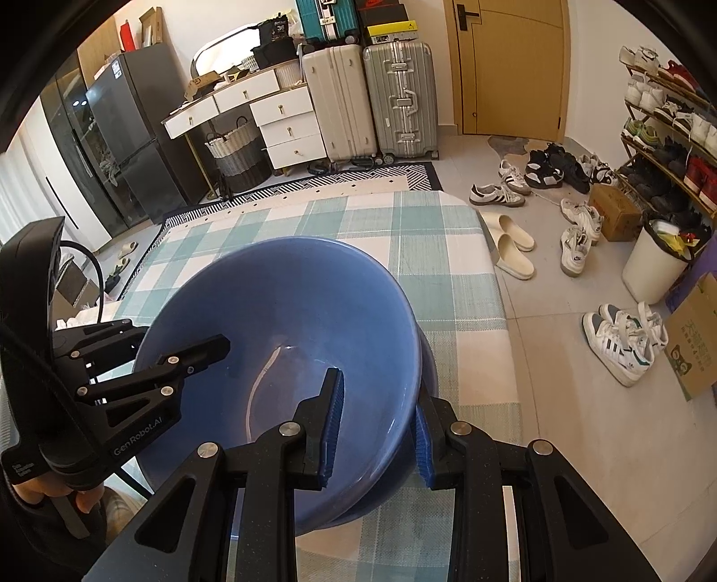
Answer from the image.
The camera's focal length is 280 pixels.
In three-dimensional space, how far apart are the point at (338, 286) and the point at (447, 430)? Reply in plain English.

Just about 11.5 cm.

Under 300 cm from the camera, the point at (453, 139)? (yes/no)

yes

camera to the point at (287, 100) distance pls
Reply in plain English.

I'd estimate 121.6 cm.

